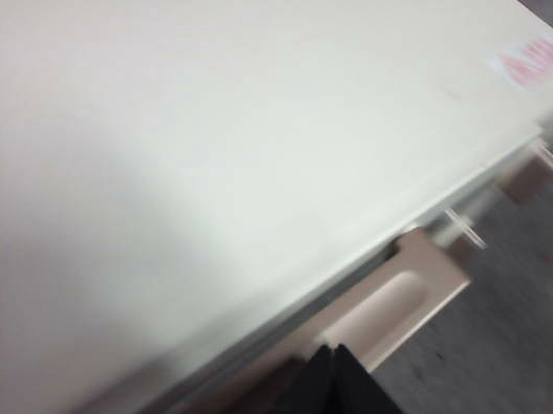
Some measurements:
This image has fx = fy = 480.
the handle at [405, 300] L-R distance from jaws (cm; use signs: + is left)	-2.0
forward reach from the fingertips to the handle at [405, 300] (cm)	2.2
